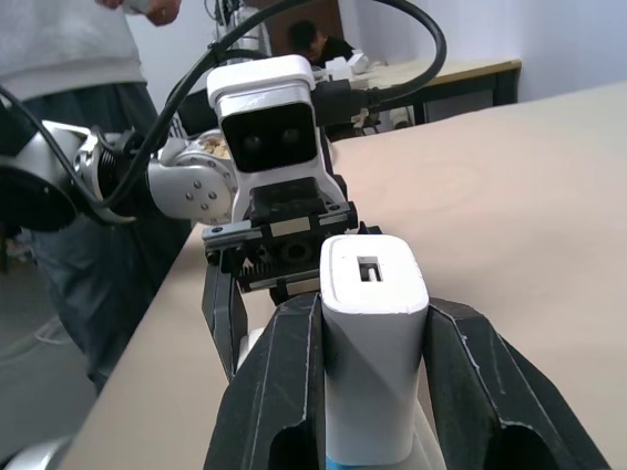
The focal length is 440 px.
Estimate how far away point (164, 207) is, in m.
0.31
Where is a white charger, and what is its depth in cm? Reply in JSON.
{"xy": [372, 288], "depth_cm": 9.0}
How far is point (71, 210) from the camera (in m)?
0.32
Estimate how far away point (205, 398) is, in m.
0.20
